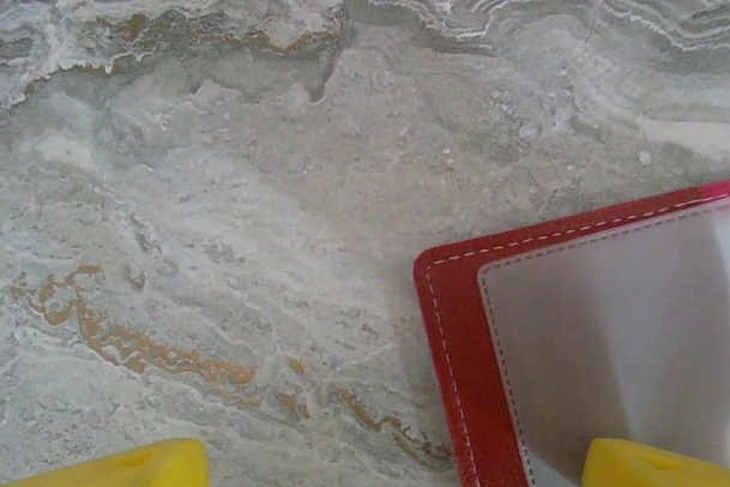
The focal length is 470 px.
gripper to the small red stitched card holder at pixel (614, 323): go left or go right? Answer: Right.
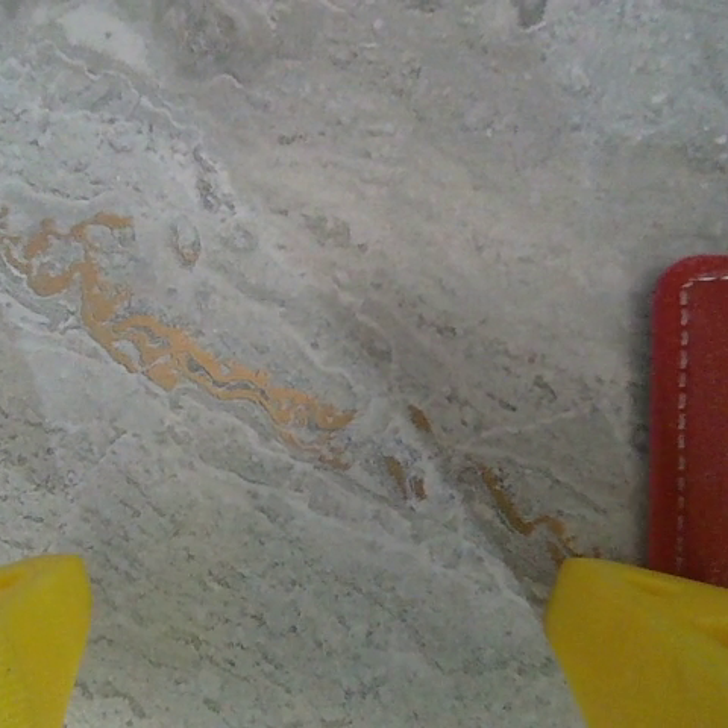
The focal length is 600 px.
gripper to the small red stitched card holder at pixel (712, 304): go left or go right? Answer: Right.
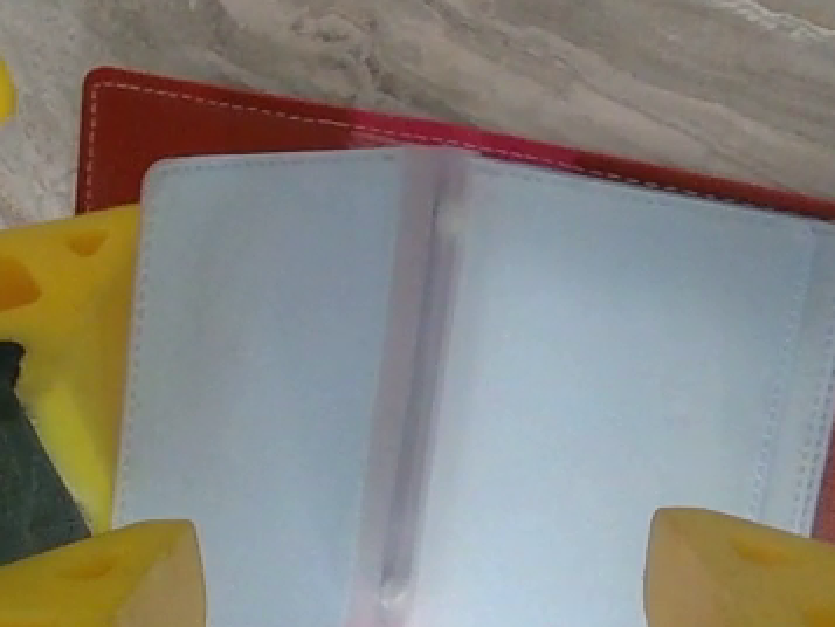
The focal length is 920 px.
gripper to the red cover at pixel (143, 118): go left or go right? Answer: Left.
